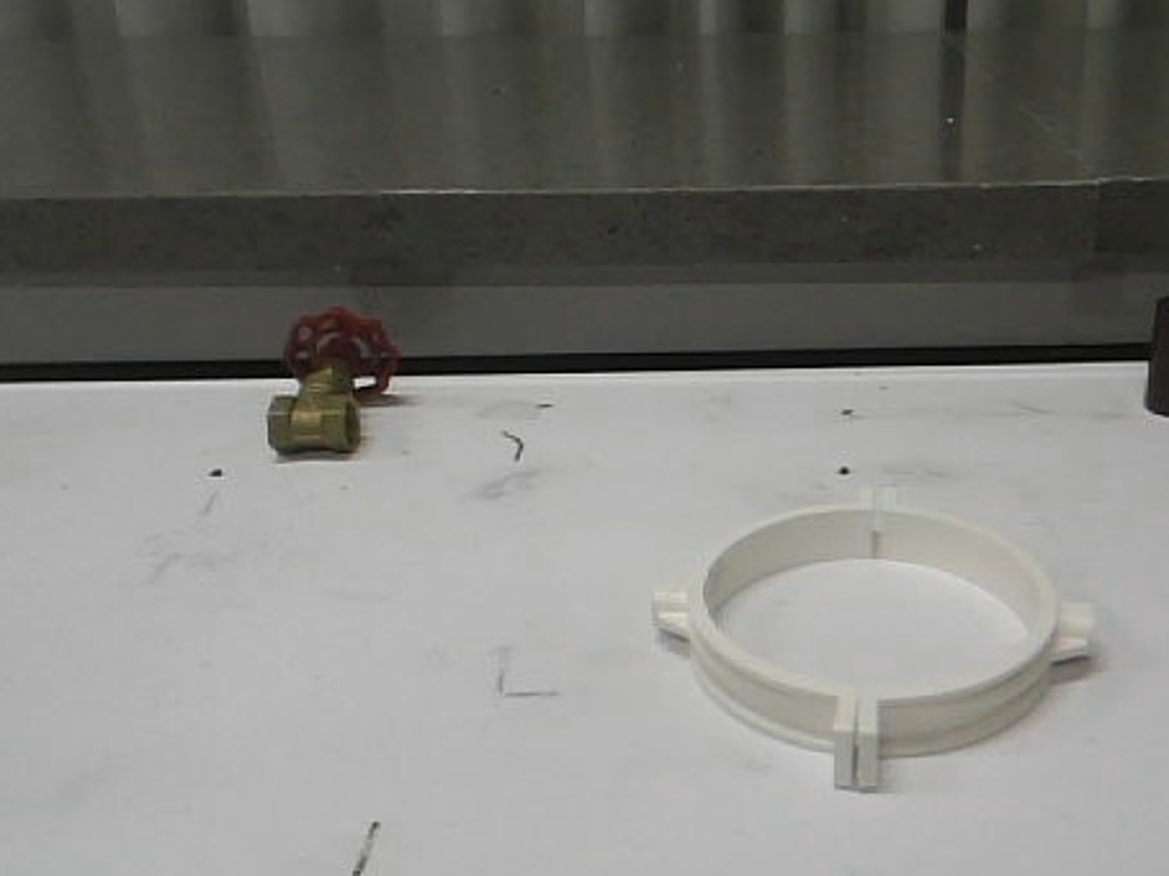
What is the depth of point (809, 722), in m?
0.374
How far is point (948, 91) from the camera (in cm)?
126.7
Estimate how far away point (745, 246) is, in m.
0.628
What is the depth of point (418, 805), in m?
0.355
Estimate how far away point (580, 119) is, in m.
1.307
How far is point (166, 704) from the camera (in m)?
0.401
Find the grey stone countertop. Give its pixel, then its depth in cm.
(928, 150), 125.1 cm
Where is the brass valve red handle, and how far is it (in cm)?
(346, 354), 59.9 cm
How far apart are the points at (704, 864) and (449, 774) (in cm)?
8.4
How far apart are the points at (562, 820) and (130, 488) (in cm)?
30.6
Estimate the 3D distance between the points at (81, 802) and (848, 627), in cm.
23.9
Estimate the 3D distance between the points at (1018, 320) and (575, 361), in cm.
23.2
